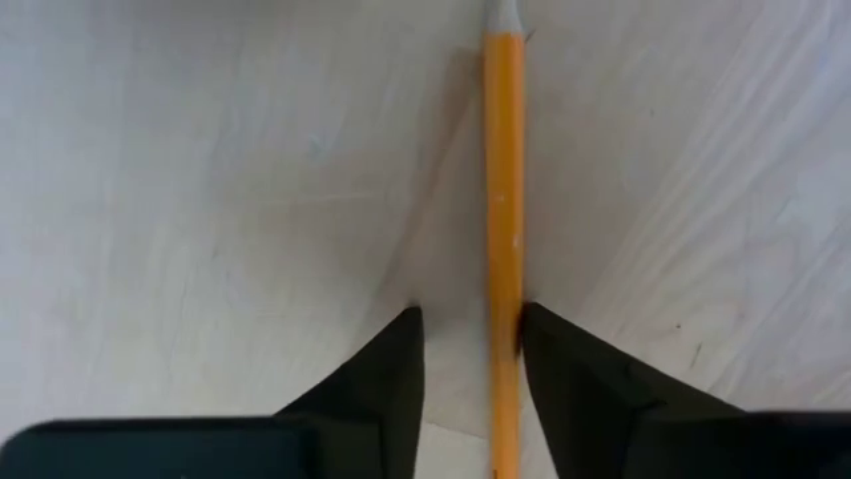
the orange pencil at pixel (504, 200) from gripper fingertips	0.042 m
